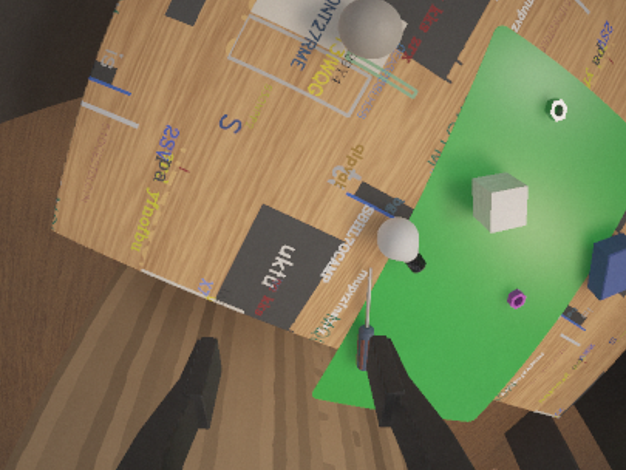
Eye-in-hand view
The estimated depth of the block seen at 611,266 from the camera is 30.1 cm.
Along the camera's viewing axis, the surface at 319,218 is 29.0 cm out.
From the viewpoint of this photo, the surface at 235,345 is 74.9 cm away.
Along the camera's viewing axis, the surface at 51,331 is 117.9 cm out.
Measured from the camera, the bulb seen at 401,243 is 26.8 cm away.
The range from the camera to the cube seen at 500,201 is 25.8 cm.
Between the ball seen at 370,28 and the nut seen at 560,110, the one lying at greater depth is the nut.
